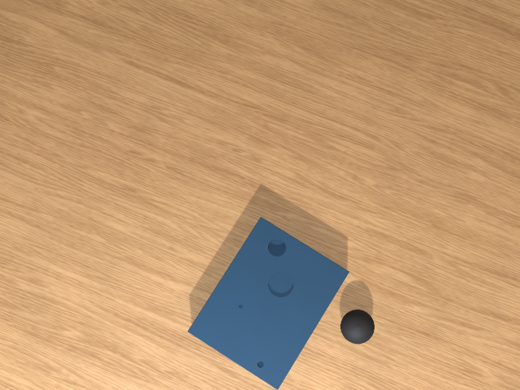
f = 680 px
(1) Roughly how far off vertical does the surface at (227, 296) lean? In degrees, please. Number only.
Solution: 90
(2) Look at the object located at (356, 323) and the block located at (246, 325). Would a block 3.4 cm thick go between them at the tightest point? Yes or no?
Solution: no
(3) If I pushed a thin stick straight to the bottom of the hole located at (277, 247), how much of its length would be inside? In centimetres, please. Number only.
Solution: 1.3
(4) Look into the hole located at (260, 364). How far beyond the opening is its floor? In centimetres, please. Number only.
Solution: 1.0
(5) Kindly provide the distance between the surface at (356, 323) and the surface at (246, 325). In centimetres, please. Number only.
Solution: 13.5
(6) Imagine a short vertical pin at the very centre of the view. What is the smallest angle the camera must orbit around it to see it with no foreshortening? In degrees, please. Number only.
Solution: 79
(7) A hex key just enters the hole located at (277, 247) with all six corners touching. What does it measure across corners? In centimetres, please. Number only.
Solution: 2.3
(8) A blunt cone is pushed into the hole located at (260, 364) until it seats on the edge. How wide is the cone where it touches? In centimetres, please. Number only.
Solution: 0.7
